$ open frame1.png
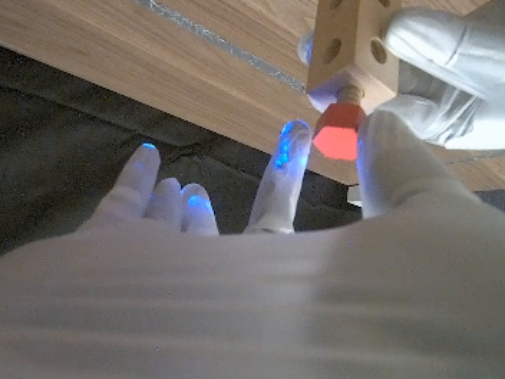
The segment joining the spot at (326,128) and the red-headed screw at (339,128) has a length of 6 millimetres.
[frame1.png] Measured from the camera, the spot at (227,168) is 722 millimetres away.
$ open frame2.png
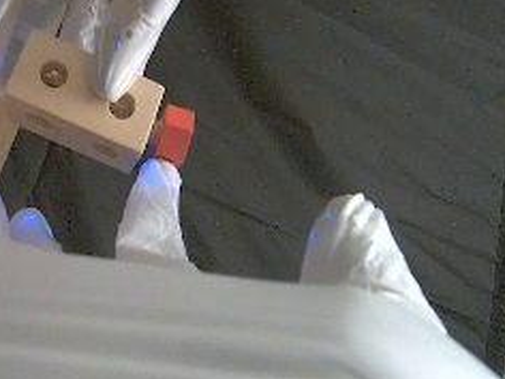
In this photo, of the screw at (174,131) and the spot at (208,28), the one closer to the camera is the screw at (174,131).
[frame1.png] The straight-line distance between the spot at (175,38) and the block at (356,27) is 323 millimetres.
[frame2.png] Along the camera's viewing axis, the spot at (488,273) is 913 millimetres out.
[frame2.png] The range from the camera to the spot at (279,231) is 788 millimetres.
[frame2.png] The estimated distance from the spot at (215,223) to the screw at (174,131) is 561 millimetres.
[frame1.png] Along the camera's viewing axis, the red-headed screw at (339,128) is 150 millimetres out.
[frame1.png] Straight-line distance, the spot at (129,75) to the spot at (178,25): 169 millimetres.
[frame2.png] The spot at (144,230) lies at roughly 134 millimetres from the camera.
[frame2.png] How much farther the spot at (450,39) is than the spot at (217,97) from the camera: 213 millimetres.
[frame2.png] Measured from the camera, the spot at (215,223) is 750 millimetres away.
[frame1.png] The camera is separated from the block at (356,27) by 148 millimetres.
